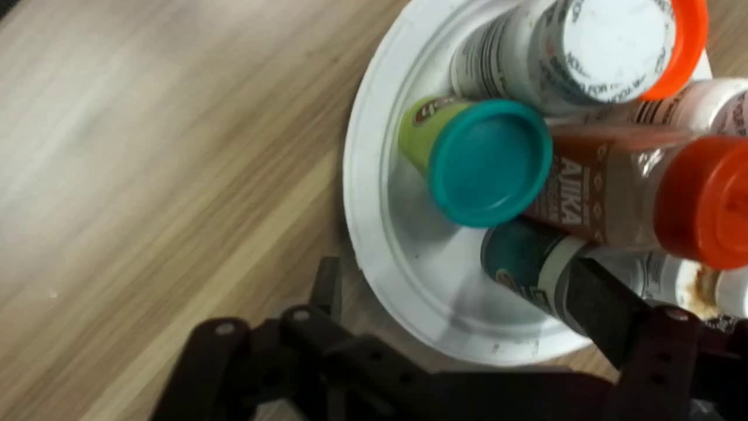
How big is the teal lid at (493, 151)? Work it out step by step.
Actual span ≈ 4.8 cm
Edges: (464, 224), (514, 102)
Span in pixels = sqrt((514 - 464)^2 + (224 - 102)^2) = 132 px
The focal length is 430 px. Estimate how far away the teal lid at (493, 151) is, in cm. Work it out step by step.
Distance from the camera = focal length * actual span / span in pixels = 430 * 4.8 / 132 = 15.6 cm
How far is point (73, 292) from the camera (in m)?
0.180
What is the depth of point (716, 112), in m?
0.173
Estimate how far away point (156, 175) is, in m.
0.179
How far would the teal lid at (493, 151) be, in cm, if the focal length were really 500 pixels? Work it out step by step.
Distance from the camera = focal length * actual span / span in pixels = 500 * 4.8 / 132 = 18.2 cm
